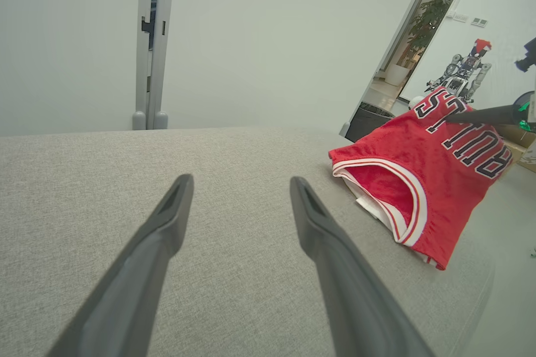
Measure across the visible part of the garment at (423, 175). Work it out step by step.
Actual size ~ 18.6 cm
Edges: (378, 218), (478, 124)
Size in the image = sqrt((478 - 378)**2 + (218 - 124)**2) = 137 px
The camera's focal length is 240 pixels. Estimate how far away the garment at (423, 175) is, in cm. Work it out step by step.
Distance from the camera = focal length * actual size / size in the image = 240 * 18.6 / 137 = 32.6 cm
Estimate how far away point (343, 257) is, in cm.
6.8
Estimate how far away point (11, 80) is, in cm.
55.0
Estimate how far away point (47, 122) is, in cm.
64.0
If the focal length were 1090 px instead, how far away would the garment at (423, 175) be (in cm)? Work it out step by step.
Distance from the camera = focal length * actual size / size in the image = 1090 * 18.6 / 137 = 148.0 cm
